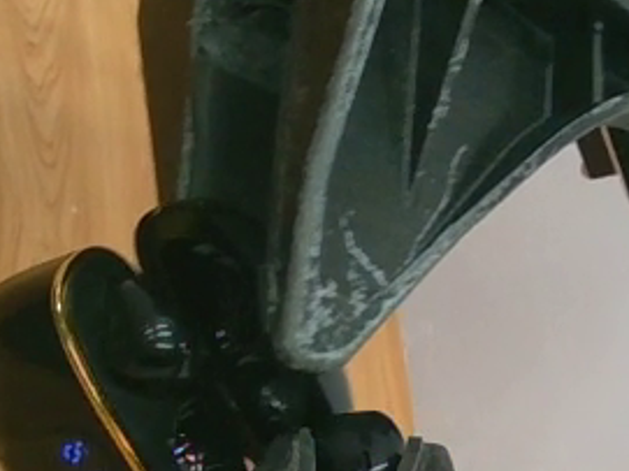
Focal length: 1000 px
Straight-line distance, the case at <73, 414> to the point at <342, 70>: 0.063 m.
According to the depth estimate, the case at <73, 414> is 0.143 m from the camera.
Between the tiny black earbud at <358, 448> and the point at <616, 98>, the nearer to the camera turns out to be the tiny black earbud at <358, 448>.
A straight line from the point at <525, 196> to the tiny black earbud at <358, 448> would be 0.563 m long.
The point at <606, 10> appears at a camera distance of 0.188 m.
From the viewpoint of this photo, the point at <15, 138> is 0.433 m away.
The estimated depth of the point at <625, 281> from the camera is 0.627 m.
